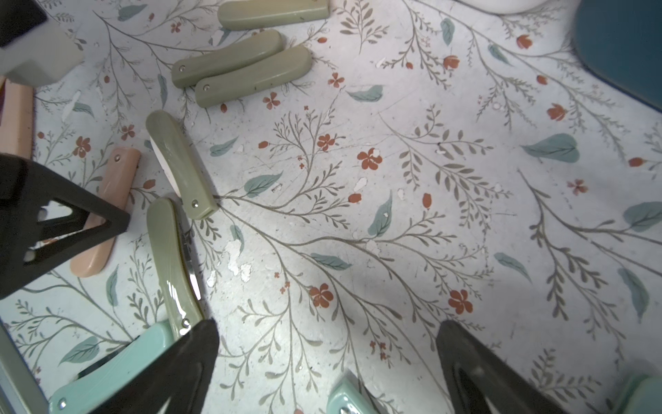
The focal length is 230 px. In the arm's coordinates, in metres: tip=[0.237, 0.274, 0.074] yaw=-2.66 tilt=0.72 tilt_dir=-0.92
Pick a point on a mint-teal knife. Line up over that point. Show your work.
Mint-teal knife: at (343, 397)
Going straight down, the gripper lands at: (343, 307)
Offset right in the image: about 0.000 m
Offset up in the image: about -0.049 m
Image right, in the arm's axes = (cos(yaw), sin(yaw)) = (cos(-2.66), sin(-2.66)) = (-0.886, -0.463)
Image up, in the arm's axes = (-sin(yaw), cos(yaw)) = (0.463, -0.886)
Move = offset right * image right + offset up * image up = 0.000 * (-0.886, -0.463) + (-0.049) * (0.463, -0.886) = (-0.023, 0.043) m
Goal = tip + move = (0.237, 0.274) + (-0.023, 0.043) = (0.214, 0.317) m
Length of the move = sqrt((-0.023)^2 + 0.043^2) = 0.049 m
Lined up already (within 0.02 m)? 0.049 >= 0.02, so no
